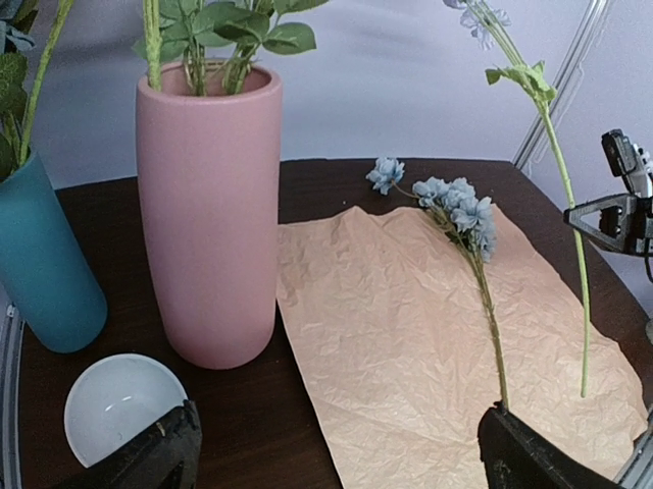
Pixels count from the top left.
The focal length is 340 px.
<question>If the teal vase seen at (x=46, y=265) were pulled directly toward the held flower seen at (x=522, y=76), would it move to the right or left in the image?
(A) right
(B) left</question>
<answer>A</answer>
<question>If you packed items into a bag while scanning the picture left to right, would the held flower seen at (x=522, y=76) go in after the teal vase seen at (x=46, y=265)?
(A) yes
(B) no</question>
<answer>A</answer>
